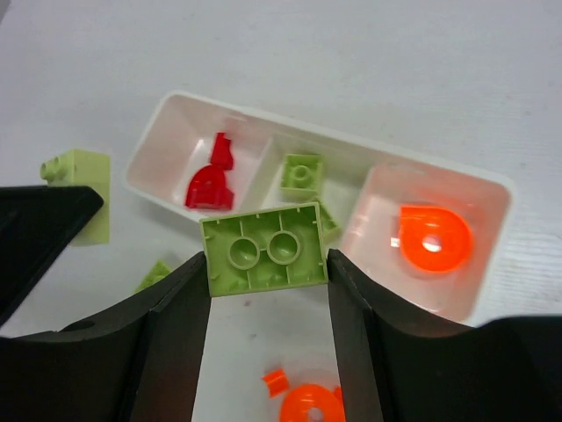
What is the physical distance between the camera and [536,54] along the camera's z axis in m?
0.280

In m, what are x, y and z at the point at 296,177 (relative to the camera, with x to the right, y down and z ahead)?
(0.011, -0.030, 0.287)

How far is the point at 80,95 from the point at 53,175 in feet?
1.112

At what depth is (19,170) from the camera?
17.02 inches

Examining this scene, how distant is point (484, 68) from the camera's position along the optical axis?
291mm

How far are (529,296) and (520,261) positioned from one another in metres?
0.024

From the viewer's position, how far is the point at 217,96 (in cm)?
37.0

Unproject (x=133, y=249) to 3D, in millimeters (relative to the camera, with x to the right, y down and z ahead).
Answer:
(-149, 36, 345)

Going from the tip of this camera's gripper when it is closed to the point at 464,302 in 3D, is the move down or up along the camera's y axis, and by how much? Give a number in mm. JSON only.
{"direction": "down", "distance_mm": 35}

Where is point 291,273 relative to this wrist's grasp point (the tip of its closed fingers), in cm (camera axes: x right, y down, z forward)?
(0.9, 0.4, -1.6)

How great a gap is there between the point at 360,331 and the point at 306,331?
196 mm

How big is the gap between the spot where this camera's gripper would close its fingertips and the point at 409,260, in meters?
0.134

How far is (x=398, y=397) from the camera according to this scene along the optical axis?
2.54 inches

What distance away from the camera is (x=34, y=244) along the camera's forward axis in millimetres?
145

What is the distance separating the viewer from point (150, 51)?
42.3 cm

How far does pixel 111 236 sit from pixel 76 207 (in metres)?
0.219

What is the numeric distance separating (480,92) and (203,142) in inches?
10.11

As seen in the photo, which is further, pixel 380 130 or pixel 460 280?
pixel 380 130

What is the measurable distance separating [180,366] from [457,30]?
34.8 centimetres

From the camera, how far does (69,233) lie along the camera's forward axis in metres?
0.155

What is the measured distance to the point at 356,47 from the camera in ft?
1.098

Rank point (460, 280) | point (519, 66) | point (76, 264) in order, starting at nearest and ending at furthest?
point (460, 280) < point (519, 66) < point (76, 264)

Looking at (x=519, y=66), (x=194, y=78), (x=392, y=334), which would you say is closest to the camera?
(x=392, y=334)

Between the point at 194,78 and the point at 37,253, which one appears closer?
the point at 37,253

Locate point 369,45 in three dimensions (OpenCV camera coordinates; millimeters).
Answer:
(83, -161, 331)

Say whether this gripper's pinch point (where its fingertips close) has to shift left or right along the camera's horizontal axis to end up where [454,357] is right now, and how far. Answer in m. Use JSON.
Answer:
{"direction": "right", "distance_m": 0.028}
